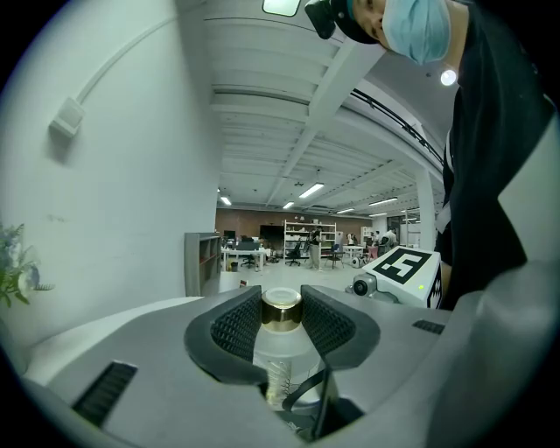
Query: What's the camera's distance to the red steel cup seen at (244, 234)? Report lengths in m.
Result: Not found.
Query: Can you see the gold cap? Reply YES or NO.
Result: YES.
